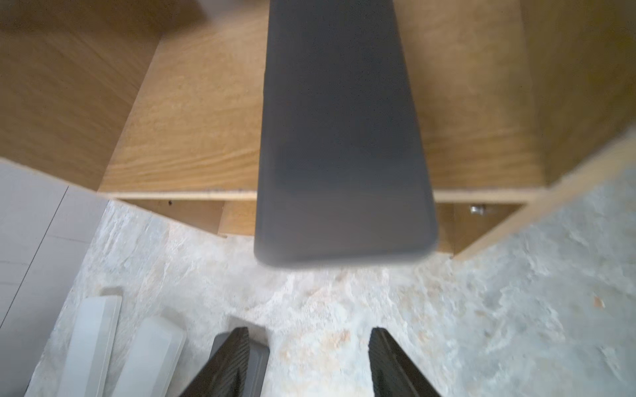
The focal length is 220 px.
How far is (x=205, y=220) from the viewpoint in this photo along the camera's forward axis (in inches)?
12.60

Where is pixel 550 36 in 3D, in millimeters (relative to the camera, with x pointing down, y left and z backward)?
(-59, -89, -83)

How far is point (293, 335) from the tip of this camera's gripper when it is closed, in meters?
0.206

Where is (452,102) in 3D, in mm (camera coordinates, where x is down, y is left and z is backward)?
(-46, -67, -105)

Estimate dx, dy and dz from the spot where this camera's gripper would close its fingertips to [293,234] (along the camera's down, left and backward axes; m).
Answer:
(-0.040, 0.007, 0.009)

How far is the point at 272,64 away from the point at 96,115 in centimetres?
18.6

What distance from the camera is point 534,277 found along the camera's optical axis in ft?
0.687

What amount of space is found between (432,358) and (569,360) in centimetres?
10.4

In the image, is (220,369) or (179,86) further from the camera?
(179,86)

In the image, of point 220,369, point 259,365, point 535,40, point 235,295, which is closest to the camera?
point 220,369

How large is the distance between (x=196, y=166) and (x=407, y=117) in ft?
0.486

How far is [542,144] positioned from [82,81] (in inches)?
12.25

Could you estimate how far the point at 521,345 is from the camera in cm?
19.9

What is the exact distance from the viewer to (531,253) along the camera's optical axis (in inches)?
8.47

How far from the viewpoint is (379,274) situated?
0.850 feet

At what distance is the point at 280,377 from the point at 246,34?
1.103ft

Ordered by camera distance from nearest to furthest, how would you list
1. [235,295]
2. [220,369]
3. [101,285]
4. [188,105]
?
[220,369], [188,105], [235,295], [101,285]

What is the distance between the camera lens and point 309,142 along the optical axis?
0.096 m

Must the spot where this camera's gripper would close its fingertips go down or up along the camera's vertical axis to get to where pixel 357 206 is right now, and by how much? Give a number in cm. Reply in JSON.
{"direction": "up", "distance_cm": 5.1}

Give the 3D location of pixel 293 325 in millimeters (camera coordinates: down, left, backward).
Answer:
(138, 21, -278)

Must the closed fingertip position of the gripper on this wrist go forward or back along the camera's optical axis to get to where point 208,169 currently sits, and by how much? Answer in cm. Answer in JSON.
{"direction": "forward", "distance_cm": 6.7}

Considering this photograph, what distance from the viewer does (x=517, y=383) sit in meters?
0.193

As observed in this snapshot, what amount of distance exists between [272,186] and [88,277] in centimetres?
59.8

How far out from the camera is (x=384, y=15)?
10.2 cm

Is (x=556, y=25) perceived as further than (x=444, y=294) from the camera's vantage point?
No

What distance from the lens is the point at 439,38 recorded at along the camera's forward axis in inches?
4.62
